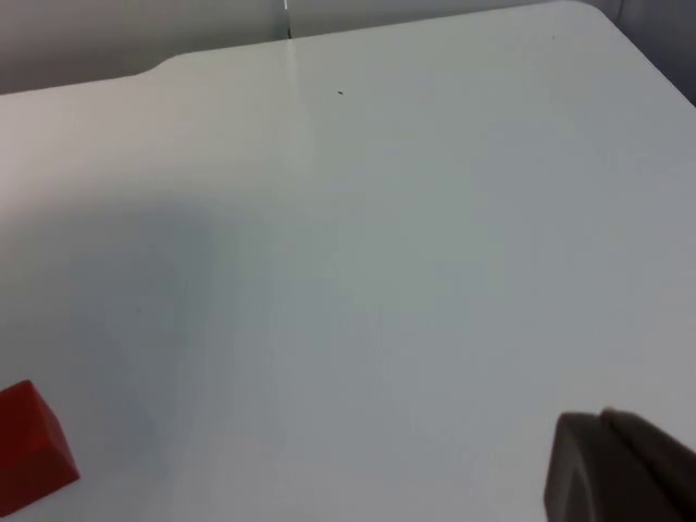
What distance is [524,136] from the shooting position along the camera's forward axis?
61.6cm

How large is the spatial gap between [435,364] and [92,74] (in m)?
0.540

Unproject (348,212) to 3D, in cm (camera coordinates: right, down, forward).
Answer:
(0.1, -5.7, 55.6)

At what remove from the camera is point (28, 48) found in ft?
2.348

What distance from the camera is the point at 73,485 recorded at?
40.6 centimetres

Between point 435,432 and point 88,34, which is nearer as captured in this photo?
point 435,432

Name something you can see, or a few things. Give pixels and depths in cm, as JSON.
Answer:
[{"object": "cube", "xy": [27, 448], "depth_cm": 36.8}]

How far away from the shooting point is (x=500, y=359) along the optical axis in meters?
0.455

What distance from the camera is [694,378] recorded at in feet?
1.448

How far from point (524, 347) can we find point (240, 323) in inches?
7.96

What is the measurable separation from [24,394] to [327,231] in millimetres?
254

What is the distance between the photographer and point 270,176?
0.589m

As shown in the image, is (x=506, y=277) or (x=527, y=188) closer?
(x=506, y=277)

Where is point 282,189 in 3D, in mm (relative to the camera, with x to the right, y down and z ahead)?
(-56, -79, 578)

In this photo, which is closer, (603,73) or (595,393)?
(595,393)

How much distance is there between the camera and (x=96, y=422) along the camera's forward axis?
434 millimetres

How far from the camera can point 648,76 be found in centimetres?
67.3

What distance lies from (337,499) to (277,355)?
0.112 m
